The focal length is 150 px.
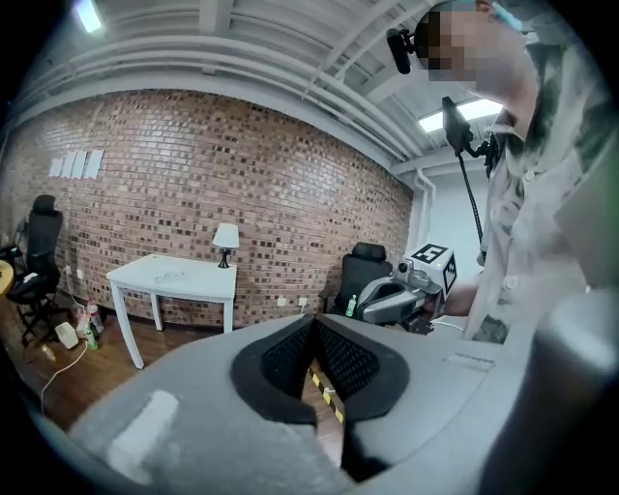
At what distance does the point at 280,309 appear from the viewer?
1.473 metres

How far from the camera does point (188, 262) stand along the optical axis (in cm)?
96.8

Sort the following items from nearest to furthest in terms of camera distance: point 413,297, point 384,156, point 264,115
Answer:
point 413,297 < point 264,115 < point 384,156

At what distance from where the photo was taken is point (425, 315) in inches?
7.70

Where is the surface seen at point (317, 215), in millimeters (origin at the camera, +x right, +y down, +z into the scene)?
(83, -301, 1522)

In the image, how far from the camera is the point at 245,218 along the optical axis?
1219 mm

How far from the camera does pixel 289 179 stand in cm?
134.3

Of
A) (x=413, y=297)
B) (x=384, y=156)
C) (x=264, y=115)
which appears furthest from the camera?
(x=384, y=156)

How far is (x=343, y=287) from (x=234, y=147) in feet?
5.561

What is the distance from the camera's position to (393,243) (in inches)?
85.45

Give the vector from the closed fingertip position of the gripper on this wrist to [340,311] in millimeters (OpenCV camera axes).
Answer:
(294, 615, 1215)

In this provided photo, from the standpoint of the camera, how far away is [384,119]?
1.148 meters

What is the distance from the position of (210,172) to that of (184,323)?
1435 millimetres

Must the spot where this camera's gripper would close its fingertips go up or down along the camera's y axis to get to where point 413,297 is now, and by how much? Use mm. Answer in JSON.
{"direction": "down", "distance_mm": 28}

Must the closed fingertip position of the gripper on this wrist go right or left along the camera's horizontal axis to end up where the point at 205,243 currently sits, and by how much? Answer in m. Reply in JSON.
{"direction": "left", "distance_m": 0.901}

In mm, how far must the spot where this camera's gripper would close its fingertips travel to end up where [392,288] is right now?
188

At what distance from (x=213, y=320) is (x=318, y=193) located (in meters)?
1.685

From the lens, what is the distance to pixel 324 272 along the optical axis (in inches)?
64.92

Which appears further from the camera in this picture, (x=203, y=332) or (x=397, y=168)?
(x=397, y=168)

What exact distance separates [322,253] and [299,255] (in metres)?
0.276

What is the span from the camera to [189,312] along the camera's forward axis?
1.068m

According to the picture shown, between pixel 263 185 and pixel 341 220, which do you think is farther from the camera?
pixel 341 220

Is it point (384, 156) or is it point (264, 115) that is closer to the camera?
point (264, 115)

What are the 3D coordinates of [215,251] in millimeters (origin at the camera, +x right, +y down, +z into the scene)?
(-823, 74, 1136)

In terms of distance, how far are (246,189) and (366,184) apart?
1.464m

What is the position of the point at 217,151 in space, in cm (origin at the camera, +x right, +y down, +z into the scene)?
(-81.0, -80.6, 101.9)

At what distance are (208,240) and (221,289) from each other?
1.972ft
